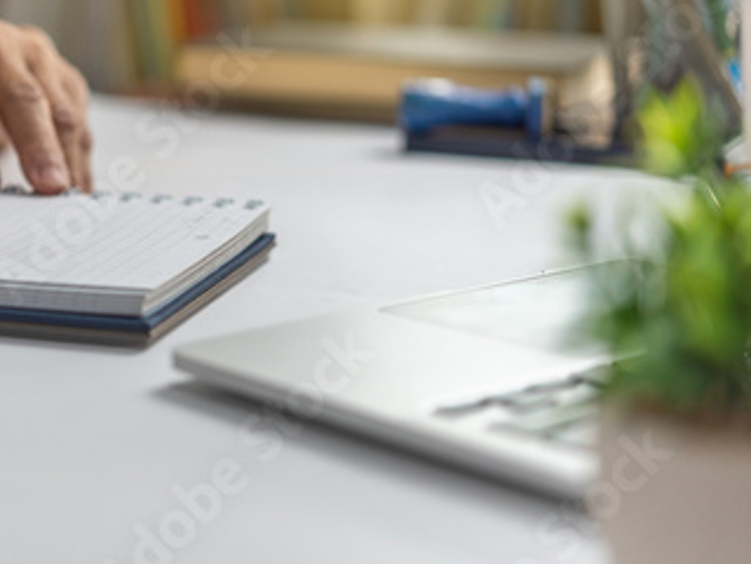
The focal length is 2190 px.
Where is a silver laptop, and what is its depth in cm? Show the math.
Position in the image: (437, 377)
Edges: (174, 353), (597, 391)
Size in the image = √((597 − 174)² + (391 − 353)²) = 425 px
Physical size ≈ 12.2 cm
Distance = focal length × physical size ÷ size in the image = 2190 × 12.2 ÷ 425 = 62.9 cm
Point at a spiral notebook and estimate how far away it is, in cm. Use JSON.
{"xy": [3, 271], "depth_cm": 72.5}
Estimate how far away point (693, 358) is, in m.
0.468
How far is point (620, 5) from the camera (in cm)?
104.0
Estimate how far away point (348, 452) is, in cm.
60.9
